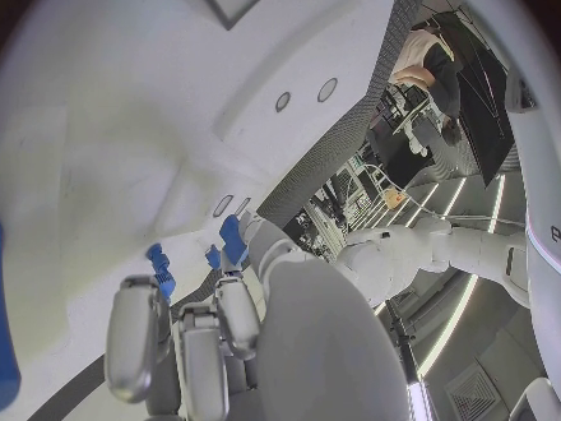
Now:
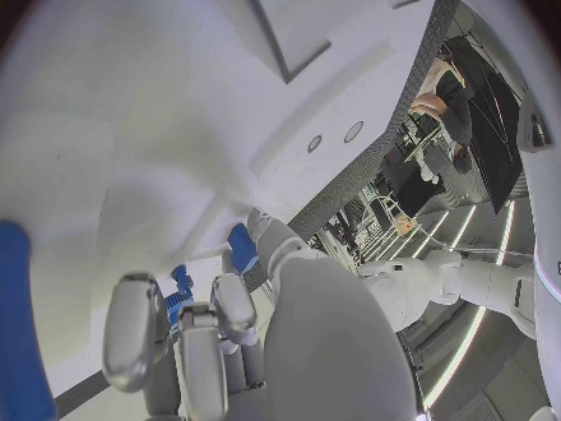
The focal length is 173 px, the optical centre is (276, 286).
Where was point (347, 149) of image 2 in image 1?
[323, 110]
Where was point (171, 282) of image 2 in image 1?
[147, 263]
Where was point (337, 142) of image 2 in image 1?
[309, 100]
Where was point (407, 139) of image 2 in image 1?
[395, 111]
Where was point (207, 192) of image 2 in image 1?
[169, 163]
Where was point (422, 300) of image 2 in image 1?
[411, 267]
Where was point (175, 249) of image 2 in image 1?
[146, 227]
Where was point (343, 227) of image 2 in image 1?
[331, 201]
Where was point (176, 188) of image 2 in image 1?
[136, 161]
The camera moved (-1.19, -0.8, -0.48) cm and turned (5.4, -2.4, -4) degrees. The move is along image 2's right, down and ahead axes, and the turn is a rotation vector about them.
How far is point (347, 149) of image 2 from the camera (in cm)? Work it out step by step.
In image 1: (323, 110)
Lens distortion: too large to triangulate
Depth by eye ~ 14.7 cm
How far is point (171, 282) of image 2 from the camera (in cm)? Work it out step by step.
In image 1: (147, 263)
Lens distortion: too large to triangulate
Depth by eye ~ 13.3 cm
